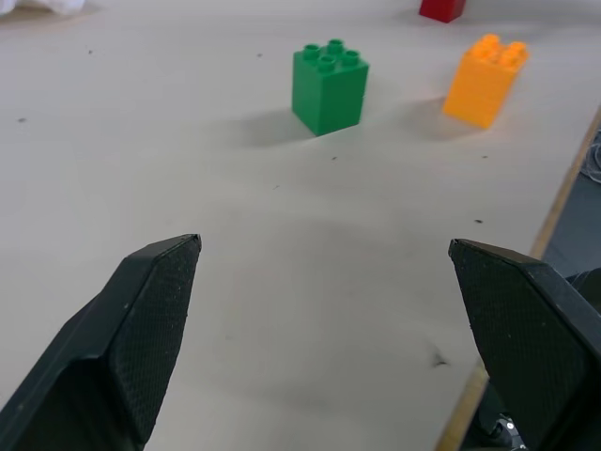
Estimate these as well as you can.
1. Before I do anything, I need to know how wide the green cube is. Report lengths in m. Answer in JSON.
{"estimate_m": 0.043}
